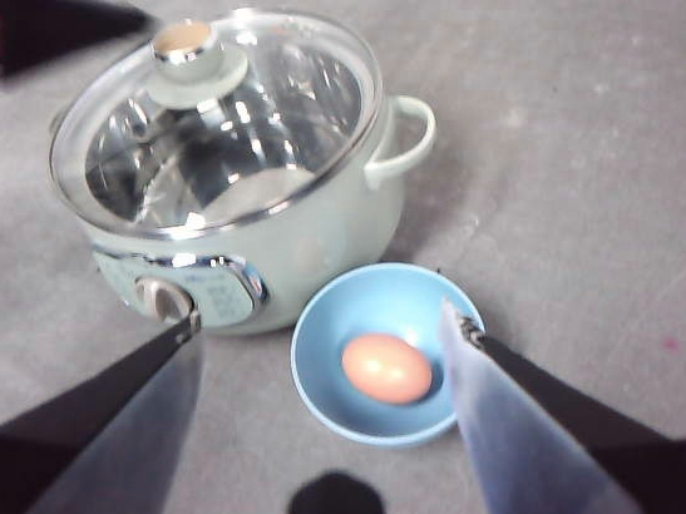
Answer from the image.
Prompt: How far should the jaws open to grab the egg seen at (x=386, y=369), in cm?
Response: 5.7

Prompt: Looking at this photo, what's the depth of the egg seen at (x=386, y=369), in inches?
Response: 14.1

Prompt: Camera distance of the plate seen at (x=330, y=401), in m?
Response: 0.356

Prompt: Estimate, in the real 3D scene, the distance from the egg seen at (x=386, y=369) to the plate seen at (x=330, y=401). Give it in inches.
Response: 1.6

